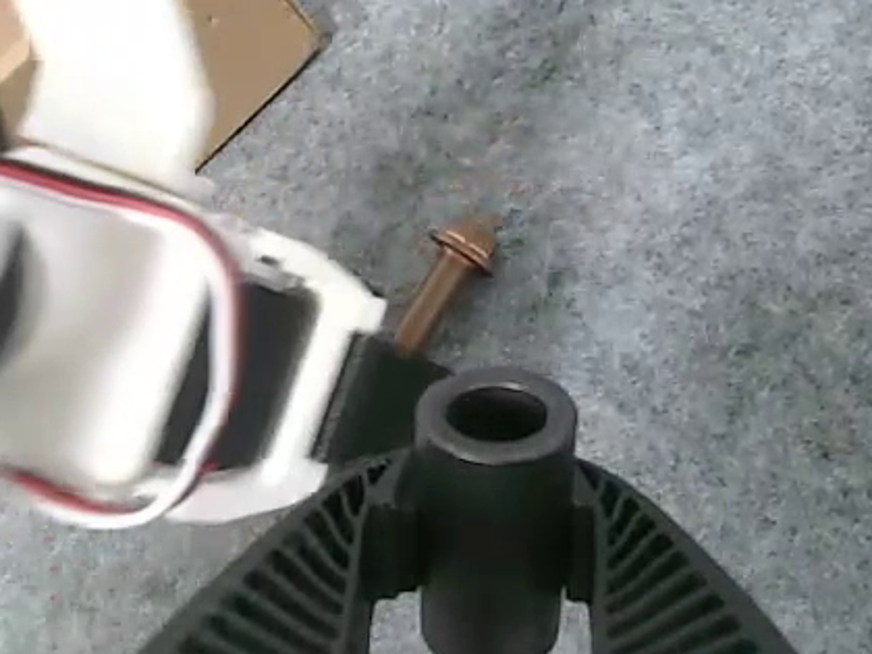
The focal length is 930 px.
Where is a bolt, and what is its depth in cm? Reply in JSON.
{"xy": [466, 243], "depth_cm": 25.2}
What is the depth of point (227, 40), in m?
0.279
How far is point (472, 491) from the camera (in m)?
0.112
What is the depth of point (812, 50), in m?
0.252
